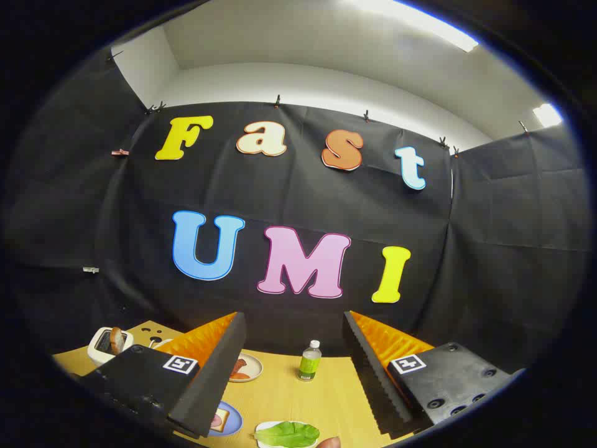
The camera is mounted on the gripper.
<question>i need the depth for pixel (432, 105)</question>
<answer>Close to 1.143 metres.</answer>
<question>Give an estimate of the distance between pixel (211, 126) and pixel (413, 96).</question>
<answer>My estimate is 1.561 metres.</answer>
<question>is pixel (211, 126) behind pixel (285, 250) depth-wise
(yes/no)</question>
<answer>Yes.</answer>
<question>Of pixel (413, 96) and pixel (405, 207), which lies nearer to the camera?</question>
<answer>I'd say pixel (405, 207).</answer>
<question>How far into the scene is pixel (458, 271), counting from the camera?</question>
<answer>0.753 metres from the camera.</answer>
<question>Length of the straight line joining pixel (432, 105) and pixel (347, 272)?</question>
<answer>Around 1.709 metres.</answer>
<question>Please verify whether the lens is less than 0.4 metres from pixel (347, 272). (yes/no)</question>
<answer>No.</answer>
